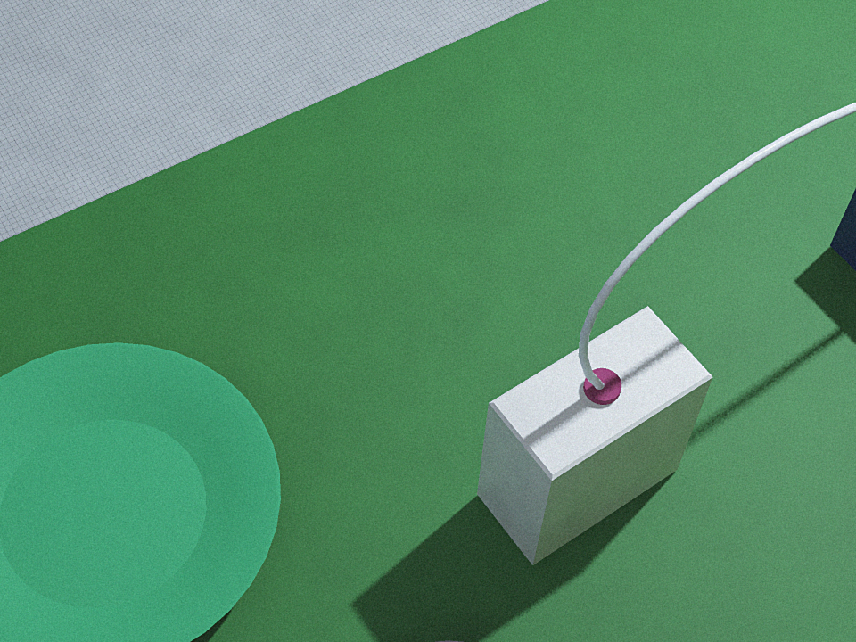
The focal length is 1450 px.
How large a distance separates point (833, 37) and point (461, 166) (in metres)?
0.33

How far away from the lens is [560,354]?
39.69 inches

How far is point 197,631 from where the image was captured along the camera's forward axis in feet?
2.86

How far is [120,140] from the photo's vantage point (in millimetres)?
2142

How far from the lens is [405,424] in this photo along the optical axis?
975 millimetres

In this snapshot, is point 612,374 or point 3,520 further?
point 3,520

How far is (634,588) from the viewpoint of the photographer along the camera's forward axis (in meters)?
0.92

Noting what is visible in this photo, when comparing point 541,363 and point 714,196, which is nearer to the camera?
point 541,363

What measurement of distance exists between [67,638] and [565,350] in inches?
15.02

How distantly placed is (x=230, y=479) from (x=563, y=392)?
0.23 m

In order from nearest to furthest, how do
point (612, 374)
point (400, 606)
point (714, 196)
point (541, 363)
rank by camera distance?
point (612, 374) < point (400, 606) < point (541, 363) < point (714, 196)

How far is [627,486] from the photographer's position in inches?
36.16

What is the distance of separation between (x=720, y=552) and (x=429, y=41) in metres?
1.47

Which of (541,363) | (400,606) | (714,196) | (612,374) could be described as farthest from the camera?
(714,196)

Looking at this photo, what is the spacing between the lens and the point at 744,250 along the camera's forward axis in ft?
3.48

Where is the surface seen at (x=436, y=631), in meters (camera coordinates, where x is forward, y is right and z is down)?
(0.899, 0.005, 0.192)

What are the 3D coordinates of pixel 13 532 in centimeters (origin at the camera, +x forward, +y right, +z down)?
(92.2, -26.3, 13.5)

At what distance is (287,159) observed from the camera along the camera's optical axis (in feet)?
3.59

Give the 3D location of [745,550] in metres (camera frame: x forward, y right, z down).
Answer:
(0.933, 0.204, 0.148)

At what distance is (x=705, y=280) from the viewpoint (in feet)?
3.43

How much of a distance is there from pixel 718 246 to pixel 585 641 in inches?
12.68

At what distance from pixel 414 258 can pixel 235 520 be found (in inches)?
9.49

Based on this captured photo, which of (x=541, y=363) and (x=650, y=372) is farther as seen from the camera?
(x=541, y=363)
